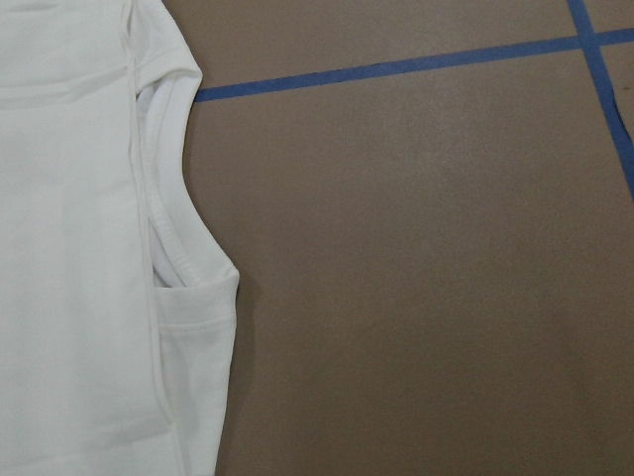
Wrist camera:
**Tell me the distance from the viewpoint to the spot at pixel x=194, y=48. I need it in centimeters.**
The spot at pixel x=194, y=48 is at a depth of 32.1 centimeters.

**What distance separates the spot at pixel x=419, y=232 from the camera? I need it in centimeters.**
The spot at pixel x=419, y=232 has a depth from the camera of 25.3 centimeters.

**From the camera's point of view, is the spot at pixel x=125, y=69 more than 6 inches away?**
yes

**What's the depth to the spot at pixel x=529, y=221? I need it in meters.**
The z-distance from the camera to the spot at pixel x=529, y=221 is 0.248 meters.

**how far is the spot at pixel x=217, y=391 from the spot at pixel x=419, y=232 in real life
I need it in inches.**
In the real scene, the spot at pixel x=419, y=232 and the spot at pixel x=217, y=391 are separated by 5.4 inches, point to point.

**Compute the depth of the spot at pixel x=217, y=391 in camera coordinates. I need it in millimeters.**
The depth of the spot at pixel x=217, y=391 is 235 millimeters.

